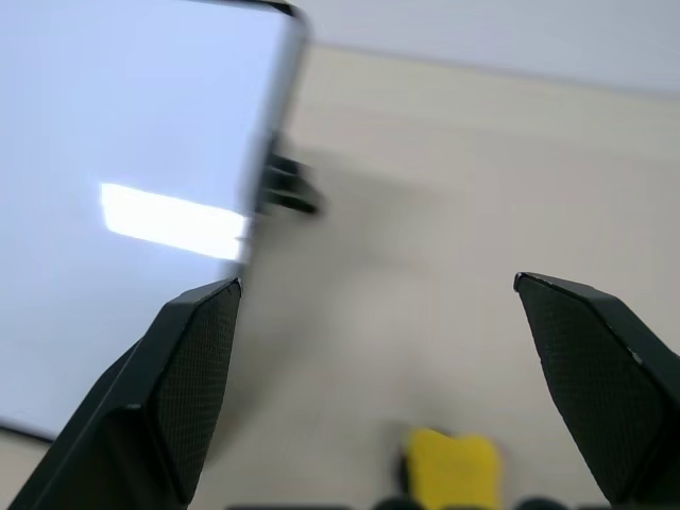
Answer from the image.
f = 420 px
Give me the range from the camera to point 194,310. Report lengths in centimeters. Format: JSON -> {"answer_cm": 7.5}
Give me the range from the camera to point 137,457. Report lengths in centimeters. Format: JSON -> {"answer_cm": 6.1}
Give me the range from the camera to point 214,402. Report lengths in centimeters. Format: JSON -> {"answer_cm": 8.4}
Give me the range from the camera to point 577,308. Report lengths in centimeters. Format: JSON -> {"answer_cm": 7.9}
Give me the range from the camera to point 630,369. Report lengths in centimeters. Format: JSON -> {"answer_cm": 6.4}
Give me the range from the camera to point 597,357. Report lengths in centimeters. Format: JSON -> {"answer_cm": 7.3}
